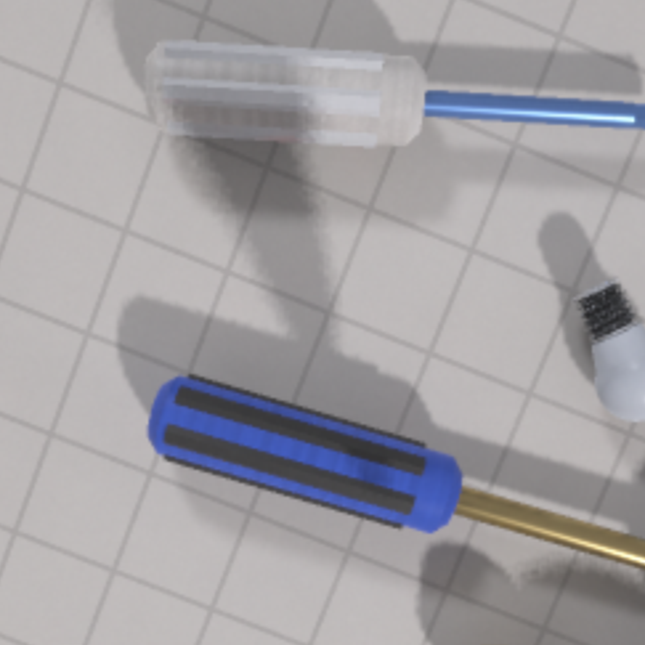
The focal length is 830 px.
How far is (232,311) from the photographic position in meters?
0.209

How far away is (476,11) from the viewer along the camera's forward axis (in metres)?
0.215

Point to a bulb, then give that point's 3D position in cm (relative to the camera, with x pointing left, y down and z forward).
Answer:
(627, 357), at (-7.0, 0.9, 19.2)

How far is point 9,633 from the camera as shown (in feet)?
0.666

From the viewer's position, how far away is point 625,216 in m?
0.211

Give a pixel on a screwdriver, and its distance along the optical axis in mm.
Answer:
[372, 473], 186 mm
